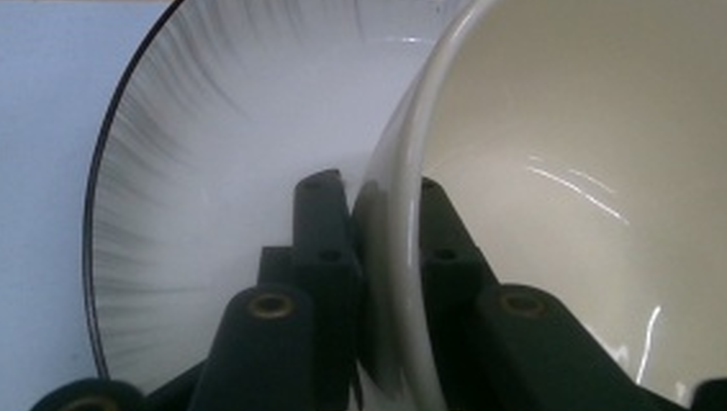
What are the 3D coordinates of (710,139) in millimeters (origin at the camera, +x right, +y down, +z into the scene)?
(71, -14, 120)

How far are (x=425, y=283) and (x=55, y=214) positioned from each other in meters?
0.093

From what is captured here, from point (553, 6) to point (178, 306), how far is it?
9.4 centimetres

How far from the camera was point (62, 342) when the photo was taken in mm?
116

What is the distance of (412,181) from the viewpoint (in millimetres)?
78

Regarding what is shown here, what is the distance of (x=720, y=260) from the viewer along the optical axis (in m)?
0.123

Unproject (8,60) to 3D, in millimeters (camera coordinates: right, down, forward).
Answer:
(-87, -36, 128)

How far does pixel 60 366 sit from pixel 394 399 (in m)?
0.079

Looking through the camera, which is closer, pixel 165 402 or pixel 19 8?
pixel 165 402

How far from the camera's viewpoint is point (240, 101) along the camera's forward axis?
0.136m

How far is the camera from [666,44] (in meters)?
0.109

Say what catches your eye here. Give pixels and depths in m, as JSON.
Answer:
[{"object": "plate", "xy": [217, 155], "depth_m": 0.131}, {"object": "bowl", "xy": [666, 193], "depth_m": 0.132}]

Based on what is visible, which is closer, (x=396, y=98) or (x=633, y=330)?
(x=633, y=330)

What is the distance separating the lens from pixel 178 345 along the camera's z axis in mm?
114

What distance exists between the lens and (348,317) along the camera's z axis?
0.254 ft

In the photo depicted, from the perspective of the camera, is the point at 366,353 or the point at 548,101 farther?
the point at 548,101

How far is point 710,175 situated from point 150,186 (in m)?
0.117

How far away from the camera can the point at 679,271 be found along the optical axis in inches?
5.13
